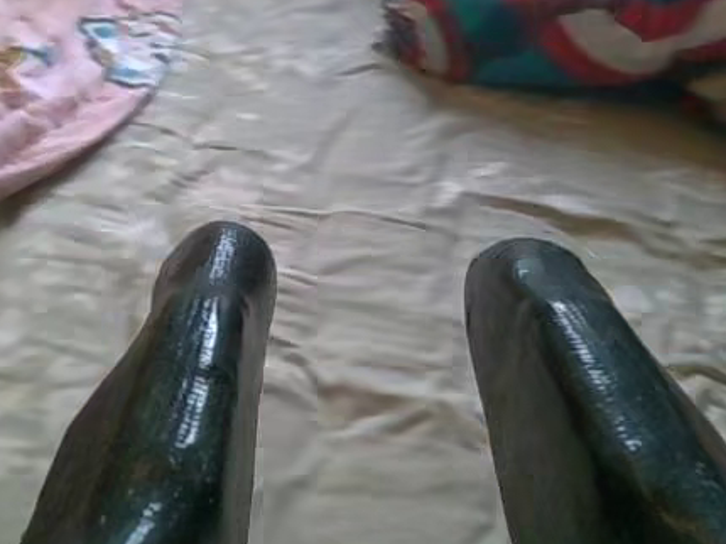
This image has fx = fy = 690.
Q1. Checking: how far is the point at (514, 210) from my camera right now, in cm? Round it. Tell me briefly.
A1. From the lens, the point at (514, 210) is about 78cm away.

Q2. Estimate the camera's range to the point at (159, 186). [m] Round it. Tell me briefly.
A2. Along the camera's viewing axis, the point at (159, 186) is 0.66m out.

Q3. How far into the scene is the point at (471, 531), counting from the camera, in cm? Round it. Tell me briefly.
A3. The range from the camera to the point at (471, 531) is 47cm.

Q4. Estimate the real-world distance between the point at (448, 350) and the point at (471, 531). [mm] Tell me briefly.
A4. The 3D distance between the point at (448, 350) and the point at (471, 531) comes to 162mm.

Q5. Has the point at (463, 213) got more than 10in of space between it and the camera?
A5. Yes.

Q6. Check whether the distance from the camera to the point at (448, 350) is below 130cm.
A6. Yes.

